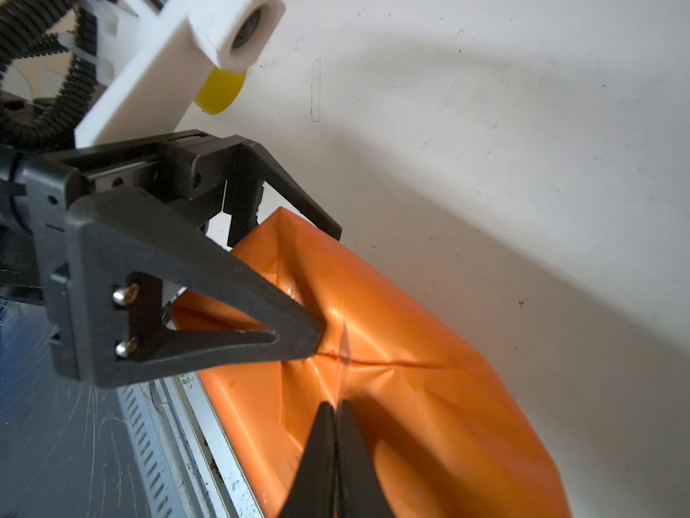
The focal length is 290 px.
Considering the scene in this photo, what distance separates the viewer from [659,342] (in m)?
0.159

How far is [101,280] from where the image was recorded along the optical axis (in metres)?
0.083

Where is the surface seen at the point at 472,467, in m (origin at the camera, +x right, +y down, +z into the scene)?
(0.032, 0.049, 0.075)

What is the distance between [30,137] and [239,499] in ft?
0.887

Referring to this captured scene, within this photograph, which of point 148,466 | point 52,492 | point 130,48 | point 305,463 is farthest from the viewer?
point 52,492

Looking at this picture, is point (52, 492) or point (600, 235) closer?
point (600, 235)

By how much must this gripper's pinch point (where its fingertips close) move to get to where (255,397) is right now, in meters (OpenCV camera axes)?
(-0.028, -0.001, 0.010)

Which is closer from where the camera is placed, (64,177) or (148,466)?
(64,177)

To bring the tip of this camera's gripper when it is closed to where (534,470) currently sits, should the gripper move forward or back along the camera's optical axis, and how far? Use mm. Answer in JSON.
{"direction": "back", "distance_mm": 19}

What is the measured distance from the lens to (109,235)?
0.078 metres

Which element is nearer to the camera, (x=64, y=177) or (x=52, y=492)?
(x=64, y=177)

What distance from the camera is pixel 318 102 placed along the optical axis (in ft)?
1.082

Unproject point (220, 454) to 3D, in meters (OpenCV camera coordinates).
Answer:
(-0.114, 0.166, 0.262)

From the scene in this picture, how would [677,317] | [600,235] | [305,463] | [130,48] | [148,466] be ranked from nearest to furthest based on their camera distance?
[305,463] → [130,48] → [677,317] → [600,235] → [148,466]

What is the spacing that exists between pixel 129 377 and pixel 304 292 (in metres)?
0.066

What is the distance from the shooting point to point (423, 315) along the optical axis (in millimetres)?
101

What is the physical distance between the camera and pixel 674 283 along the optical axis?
0.533 feet

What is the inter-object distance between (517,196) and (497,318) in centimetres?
8.2

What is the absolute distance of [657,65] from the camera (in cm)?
19.3

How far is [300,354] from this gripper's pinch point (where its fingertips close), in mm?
22

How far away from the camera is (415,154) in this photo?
0.253 meters

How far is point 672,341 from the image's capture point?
0.157 metres

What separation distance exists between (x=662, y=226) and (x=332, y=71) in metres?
0.317

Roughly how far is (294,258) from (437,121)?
0.666 feet

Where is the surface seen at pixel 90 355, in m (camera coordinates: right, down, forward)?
(-0.083, 0.029, 0.092)

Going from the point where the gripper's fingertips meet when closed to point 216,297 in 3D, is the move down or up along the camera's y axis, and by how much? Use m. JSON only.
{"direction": "up", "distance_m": 0.037}

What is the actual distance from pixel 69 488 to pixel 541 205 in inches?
21.97
